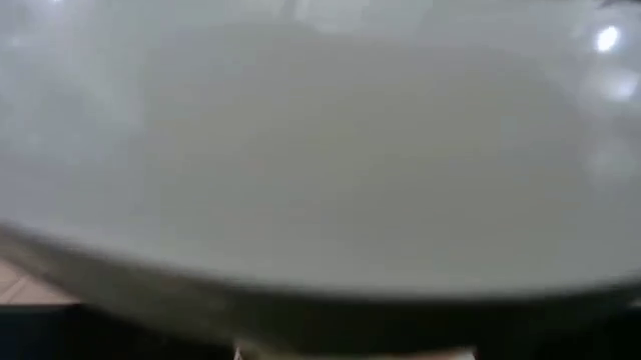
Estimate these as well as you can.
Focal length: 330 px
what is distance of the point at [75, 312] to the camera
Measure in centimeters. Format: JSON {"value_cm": 3.5}
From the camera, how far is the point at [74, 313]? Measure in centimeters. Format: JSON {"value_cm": 3.5}
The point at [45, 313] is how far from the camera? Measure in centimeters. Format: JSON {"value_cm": 3.6}
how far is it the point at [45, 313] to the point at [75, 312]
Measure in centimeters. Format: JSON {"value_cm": 0.4}
